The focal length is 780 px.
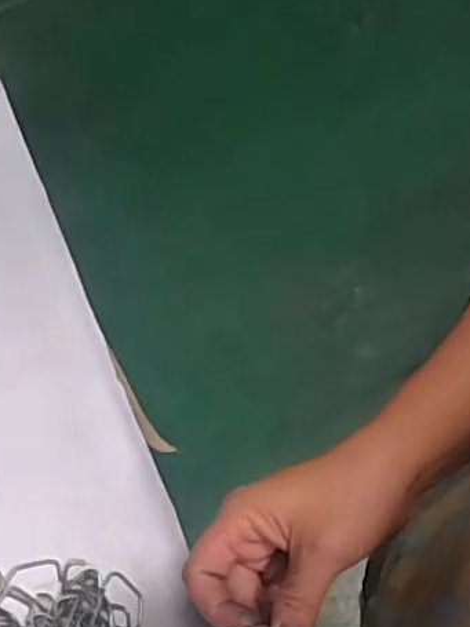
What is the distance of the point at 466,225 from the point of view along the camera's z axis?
1.455m

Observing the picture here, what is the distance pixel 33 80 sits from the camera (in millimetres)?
1790

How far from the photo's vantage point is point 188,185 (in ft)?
4.886

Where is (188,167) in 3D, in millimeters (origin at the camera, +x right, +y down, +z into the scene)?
(-86, -260, 1492)

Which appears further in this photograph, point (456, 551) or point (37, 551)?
point (37, 551)

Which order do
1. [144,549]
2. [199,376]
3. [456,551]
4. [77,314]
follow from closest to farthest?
[456,551], [144,549], [77,314], [199,376]

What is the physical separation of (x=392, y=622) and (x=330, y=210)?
3.815 ft

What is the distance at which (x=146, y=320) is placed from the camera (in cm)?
136.4

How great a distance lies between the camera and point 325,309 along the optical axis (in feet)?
4.618

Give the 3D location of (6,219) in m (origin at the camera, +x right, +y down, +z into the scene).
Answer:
(-0.152, -0.060, 0.535)

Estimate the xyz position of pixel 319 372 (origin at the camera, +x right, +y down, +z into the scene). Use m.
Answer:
(0.145, 0.105, 1.348)

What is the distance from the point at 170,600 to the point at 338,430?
2.796ft

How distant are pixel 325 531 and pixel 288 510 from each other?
1.9cm

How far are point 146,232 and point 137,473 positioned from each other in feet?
3.412

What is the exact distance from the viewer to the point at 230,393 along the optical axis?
1280 millimetres

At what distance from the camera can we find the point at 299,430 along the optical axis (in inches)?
48.51

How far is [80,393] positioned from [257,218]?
1040 mm

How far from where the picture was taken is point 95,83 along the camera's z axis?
187.5 cm

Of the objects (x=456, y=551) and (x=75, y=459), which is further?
(x=75, y=459)

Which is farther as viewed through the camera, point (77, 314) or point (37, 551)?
point (77, 314)

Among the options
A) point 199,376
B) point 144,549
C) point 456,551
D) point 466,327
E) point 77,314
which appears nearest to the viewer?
point 456,551

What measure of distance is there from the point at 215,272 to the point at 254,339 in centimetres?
15.2

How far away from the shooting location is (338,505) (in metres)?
0.347
